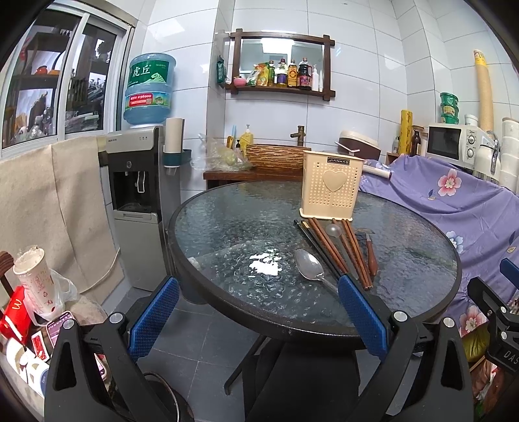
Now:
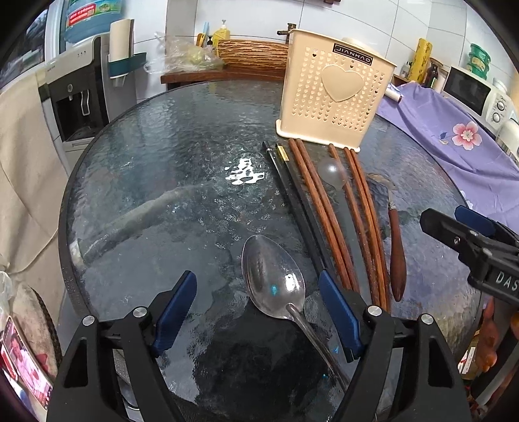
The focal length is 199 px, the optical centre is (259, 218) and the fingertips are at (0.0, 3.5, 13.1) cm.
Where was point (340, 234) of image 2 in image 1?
[340, 257]
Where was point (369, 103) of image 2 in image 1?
[352, 188]
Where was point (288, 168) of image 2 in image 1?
[309, 231]
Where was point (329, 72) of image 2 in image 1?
[326, 175]
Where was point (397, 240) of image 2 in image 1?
[371, 252]
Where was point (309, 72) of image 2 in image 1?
[316, 177]
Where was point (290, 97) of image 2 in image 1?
[307, 193]
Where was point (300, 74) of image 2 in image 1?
[311, 179]
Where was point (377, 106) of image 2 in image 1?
[357, 189]
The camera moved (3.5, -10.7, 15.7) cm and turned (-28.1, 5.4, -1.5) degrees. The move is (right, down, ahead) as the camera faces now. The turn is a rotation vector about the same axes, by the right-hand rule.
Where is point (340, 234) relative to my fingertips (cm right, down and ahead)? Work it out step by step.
In image 1: (340, 257)
Lens distortion: small
With the camera's turn undone = (340, 257) rotated by (28.1, -5.4, 1.5) degrees = (320, 159)
Parallax in y = 159 − 234 = -75 px
Pixels from centre = 159 − 218 = -59 px
Depth = (focal length × move down − pixels from centre × move ahead) ÷ parallax = (199 × (-10.7) − (-59) × 15.7) ÷ (-75) = (-2129.3 − (-926.3)) ÷ (-75) = -1203 ÷ (-75) = 16.0 cm
Right of the camera ≈ 6.9 cm
Down from the camera ≈ 1.4 cm
Offset = (right, down, depth) − fingertips = (6.9, 1.4, 16.0) − (0.0, 3.5, 13.1) = (6.9, -2.1, 2.9) cm
Between the fingers? no
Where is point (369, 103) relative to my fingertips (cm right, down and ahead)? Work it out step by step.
In image 1: (352, 188)
Lens distortion: too large to triangulate
Depth by eye ≈ 20.6 cm
Right of the camera ≈ 14.9 cm
Down from the camera ≈ -15.5 cm
Offset = (right, down, depth) − fingertips = (14.9, -15.5, 20.6) − (0.0, 3.5, 13.1) = (14.9, -19.0, 7.5) cm
Between the fingers? no
